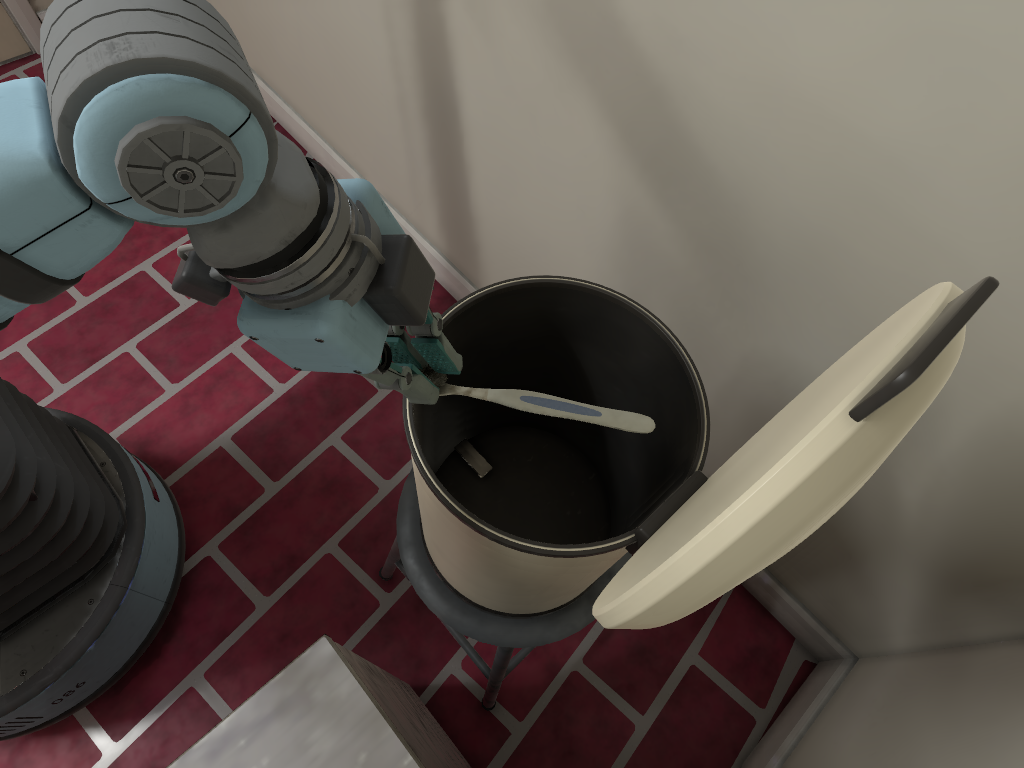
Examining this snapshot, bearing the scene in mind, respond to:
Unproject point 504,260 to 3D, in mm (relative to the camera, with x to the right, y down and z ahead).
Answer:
(-15, -249, 1237)

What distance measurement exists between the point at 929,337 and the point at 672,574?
127mm

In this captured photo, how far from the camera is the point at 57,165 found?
0.605ft

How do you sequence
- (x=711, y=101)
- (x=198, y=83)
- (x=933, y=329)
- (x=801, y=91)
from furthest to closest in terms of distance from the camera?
(x=711, y=101) → (x=801, y=91) → (x=933, y=329) → (x=198, y=83)

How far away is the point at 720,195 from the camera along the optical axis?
741 mm

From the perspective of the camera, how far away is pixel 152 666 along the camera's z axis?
1.083 meters

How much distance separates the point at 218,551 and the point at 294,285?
1.106 m

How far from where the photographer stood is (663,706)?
112.5cm

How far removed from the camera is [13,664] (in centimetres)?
85.8

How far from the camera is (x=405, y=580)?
1.188 metres

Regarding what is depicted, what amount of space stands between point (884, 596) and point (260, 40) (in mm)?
1782

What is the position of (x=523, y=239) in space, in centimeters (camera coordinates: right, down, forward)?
(2.1, -26.7, 113.6)

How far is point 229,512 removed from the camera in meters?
1.219

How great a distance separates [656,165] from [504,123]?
0.999 ft

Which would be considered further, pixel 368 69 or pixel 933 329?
pixel 368 69

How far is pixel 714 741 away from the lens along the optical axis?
1.105 metres

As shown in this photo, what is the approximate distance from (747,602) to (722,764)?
0.957 ft

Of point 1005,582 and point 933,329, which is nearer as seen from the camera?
point 933,329

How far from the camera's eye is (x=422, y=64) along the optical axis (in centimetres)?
105.6

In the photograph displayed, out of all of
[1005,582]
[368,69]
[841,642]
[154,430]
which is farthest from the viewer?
[154,430]

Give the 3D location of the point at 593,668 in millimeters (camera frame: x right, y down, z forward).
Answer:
(152, 530, 1144)

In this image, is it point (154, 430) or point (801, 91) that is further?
point (154, 430)

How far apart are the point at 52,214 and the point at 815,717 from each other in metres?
1.247
